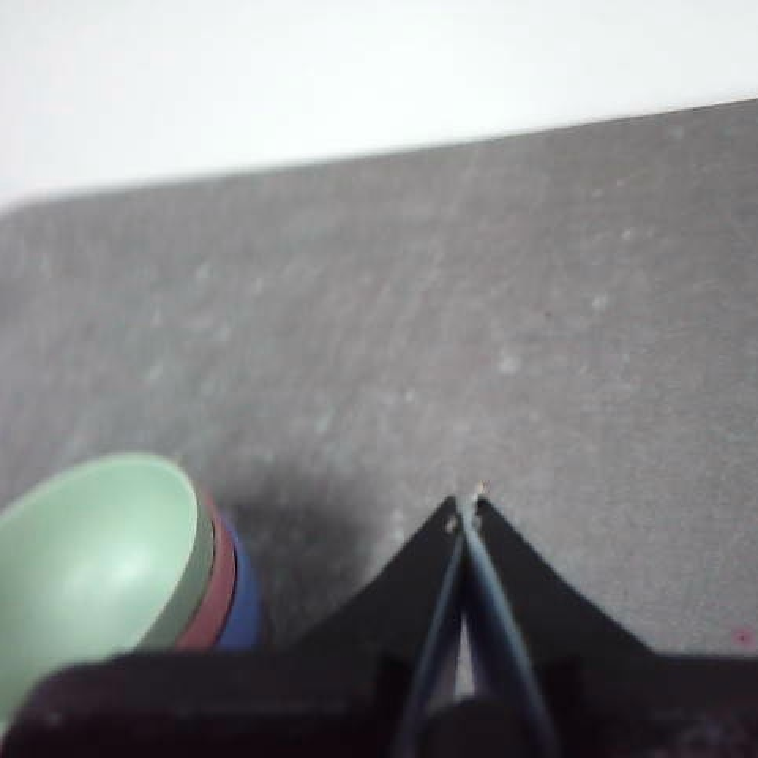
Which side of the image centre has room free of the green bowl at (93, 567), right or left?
right
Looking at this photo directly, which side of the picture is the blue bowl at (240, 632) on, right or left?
left
